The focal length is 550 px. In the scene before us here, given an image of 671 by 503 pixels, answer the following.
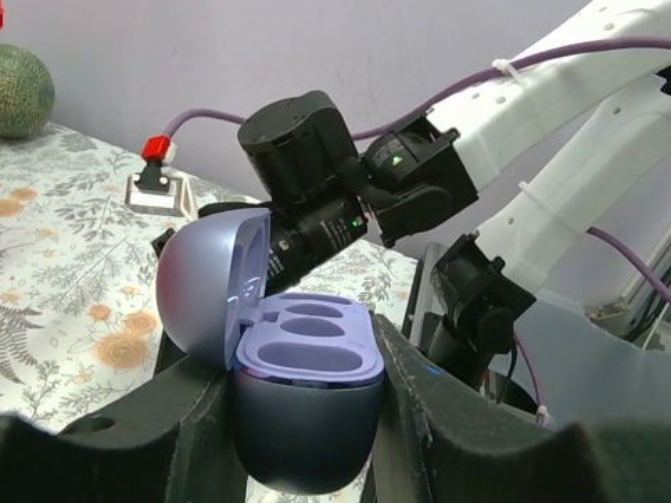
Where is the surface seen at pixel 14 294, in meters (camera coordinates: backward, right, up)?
(-0.493, -0.299, -0.040)

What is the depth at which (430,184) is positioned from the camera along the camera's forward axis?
39.1cm

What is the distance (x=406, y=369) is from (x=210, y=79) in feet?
2.485

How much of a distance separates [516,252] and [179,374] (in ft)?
1.369

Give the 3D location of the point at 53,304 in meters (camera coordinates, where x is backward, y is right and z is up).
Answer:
(-0.497, -0.264, -0.049)

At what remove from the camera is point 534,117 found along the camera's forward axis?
1.301 ft

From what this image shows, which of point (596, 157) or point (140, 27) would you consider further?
point (140, 27)

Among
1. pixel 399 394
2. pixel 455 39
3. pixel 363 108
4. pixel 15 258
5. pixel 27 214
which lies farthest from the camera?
pixel 363 108

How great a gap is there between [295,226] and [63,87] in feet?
2.112

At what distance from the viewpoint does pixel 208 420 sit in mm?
81

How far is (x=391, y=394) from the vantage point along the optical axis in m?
0.099

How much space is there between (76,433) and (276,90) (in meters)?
0.746

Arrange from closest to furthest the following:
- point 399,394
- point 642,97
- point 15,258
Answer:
point 399,394
point 642,97
point 15,258

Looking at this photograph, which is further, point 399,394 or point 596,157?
point 596,157

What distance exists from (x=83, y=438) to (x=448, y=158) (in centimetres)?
35.2

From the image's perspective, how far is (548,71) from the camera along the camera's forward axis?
385mm

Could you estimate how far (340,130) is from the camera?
372 mm

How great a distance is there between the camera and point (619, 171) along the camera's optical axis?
1.443ft

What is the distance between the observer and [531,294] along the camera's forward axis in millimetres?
489

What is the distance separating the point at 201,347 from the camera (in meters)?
0.098

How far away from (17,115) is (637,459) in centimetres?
81.9

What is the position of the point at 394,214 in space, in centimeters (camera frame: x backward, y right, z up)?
(-39.0, 4.2, 2.7)
